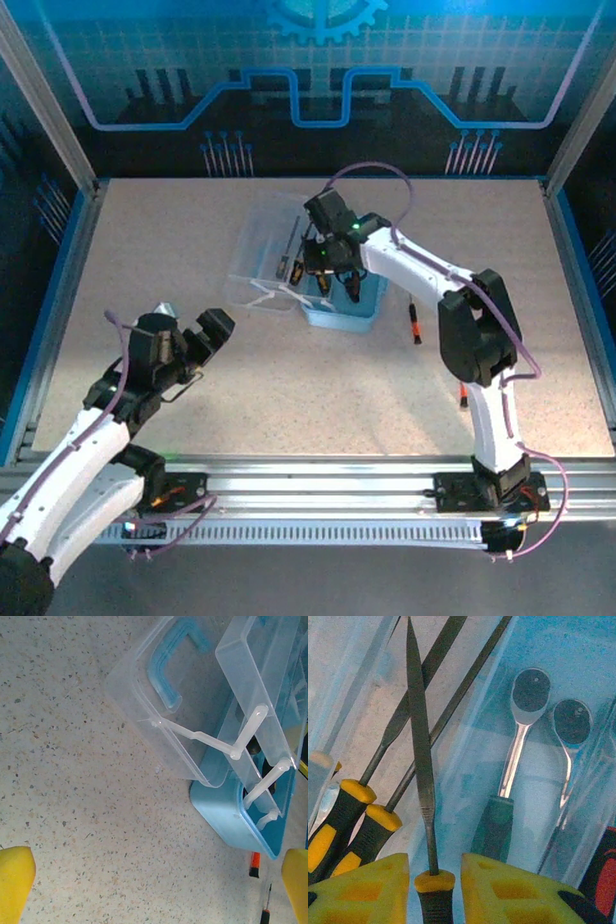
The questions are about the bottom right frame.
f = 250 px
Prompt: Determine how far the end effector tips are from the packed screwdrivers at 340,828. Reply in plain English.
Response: Approximately 1.9 inches.

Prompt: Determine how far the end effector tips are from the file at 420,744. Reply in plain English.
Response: Approximately 1.8 inches.

